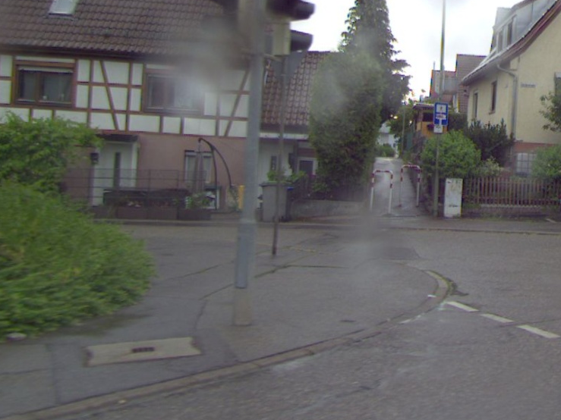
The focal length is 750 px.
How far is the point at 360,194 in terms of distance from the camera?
72.2 feet

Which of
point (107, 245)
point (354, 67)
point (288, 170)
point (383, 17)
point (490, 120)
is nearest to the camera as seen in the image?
point (107, 245)

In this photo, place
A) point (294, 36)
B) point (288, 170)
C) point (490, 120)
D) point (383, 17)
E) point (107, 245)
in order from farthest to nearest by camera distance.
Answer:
point (383, 17), point (490, 120), point (288, 170), point (107, 245), point (294, 36)

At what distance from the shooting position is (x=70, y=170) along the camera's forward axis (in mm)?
25535

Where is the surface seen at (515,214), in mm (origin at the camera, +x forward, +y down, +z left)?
(20023, 161, -6479)

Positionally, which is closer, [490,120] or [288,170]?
[288,170]

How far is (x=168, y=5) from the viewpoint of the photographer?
25.9 metres

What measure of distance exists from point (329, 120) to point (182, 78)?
680 centimetres

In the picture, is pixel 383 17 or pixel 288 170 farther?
pixel 383 17

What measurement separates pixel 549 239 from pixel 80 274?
901cm

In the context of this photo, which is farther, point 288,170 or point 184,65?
point 184,65

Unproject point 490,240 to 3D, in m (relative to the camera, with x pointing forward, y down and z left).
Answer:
(13.28, 0.57, -3.81)

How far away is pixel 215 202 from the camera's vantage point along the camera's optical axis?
2443 centimetres

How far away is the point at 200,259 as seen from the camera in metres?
10.5

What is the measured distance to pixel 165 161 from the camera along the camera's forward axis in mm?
25230

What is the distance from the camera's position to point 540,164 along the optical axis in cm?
2080

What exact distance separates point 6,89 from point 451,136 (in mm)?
14214

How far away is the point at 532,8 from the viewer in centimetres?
2648

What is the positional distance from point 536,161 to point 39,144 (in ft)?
45.7

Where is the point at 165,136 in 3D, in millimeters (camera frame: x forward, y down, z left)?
(25182, -2313, 3514)

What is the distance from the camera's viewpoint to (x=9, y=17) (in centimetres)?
2580

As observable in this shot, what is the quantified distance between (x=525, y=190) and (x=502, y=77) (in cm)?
531

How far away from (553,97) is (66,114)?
15459mm
